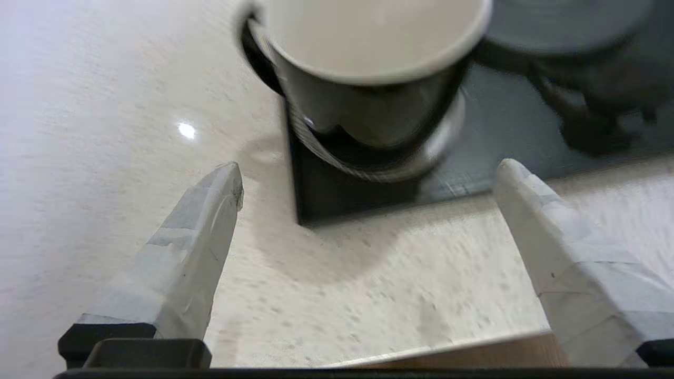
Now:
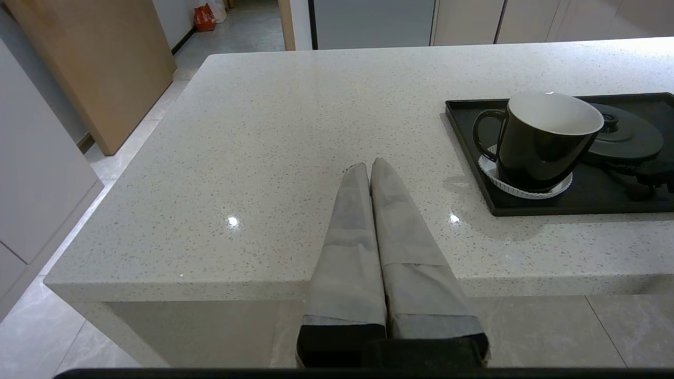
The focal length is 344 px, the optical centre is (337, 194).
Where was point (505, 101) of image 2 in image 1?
out of view
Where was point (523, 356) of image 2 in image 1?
hidden
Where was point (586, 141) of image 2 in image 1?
[443, 75]
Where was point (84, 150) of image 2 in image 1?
out of view
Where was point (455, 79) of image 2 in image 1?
out of view
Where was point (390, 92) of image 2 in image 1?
out of view
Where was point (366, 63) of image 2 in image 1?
out of view
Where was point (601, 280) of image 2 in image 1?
[484, 347]
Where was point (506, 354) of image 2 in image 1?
hidden
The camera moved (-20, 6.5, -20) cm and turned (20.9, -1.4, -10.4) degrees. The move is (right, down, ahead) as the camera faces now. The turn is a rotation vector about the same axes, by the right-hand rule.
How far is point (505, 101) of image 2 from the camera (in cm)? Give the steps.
Match in image 1: out of view, so can't triangulate
Estimated depth: about 56.6 cm
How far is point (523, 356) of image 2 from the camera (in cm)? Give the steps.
Match in image 1: hidden, so can't triangulate
Estimated depth: about 109.3 cm
